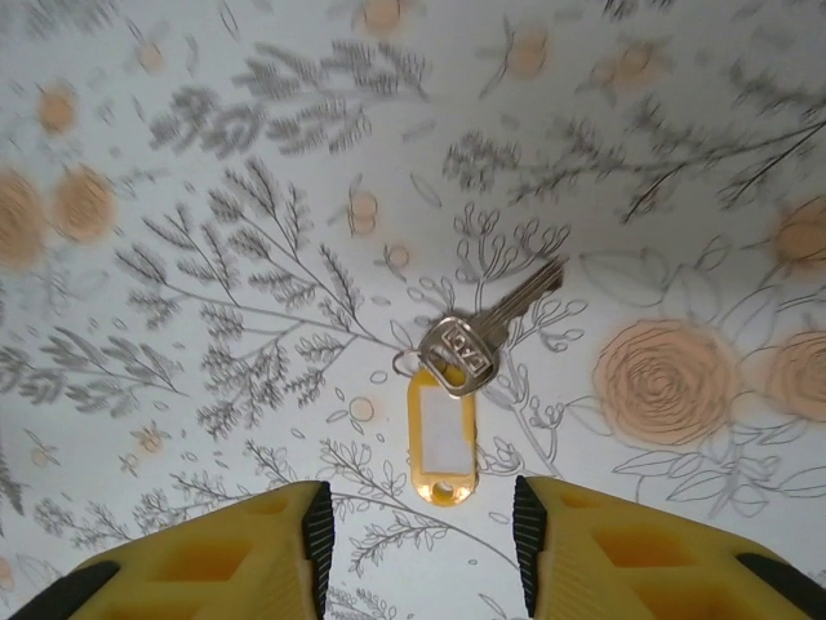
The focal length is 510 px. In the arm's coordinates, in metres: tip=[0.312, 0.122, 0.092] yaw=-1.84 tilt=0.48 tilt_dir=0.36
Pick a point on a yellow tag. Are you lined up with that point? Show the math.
Yellow tag: pixel (440, 419)
Where the gripper would land: (486, 405)
Gap right in the picture ≈ -0.015 m
Gap up in the picture ≈ -0.005 m
Picture right, in the arm's axes = (cos(yaw), sin(yaw)) = (cos(-1.84), sin(-1.84)) = (-0.266, -0.964)
Picture up, in the arm's axes = (-sin(yaw), cos(yaw)) = (0.964, -0.266)
Move = gap right × picture right + gap up × picture up = -0.015 × (-0.266, -0.964) + (-0.005) × (0.964, -0.266) = (-0.001, 0.016) m
Goal = tip + move = (0.312, 0.122) + (-0.001, 0.016) = (0.311, 0.138) m
Distance to move = √((-0.001)² + 0.016²) = 0.016 m
Lined up (within 0.02 m)? 0.016 < 0.02, so yes
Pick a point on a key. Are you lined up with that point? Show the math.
Key: pixel (460, 348)
Where the gripper would land: (486, 405)
Gap right in the picture ≈ -0.008 m
Gap up in the picture ≈ 0.018 m
Picture right, in the arm's axes = (cos(yaw), sin(yaw)) = (cos(-1.84), sin(-1.84)) = (-0.266, -0.964)
Picture up, in the arm's axes = (-sin(yaw), cos(yaw)) = (0.964, -0.266)
Move = gap right × picture right + gap up × picture up = -0.008 × (-0.266, -0.964) + 0.018 × (0.964, -0.266) = (0.019, 0.003) m
Goal = tip + move = (0.312, 0.122) + (0.019, 0.003) = (0.331, 0.125) m
Distance to move = √(0.019² + 0.003²) = 0.019 m
Lined up (within 0.02 m)? 0.019 < 0.02, so yes
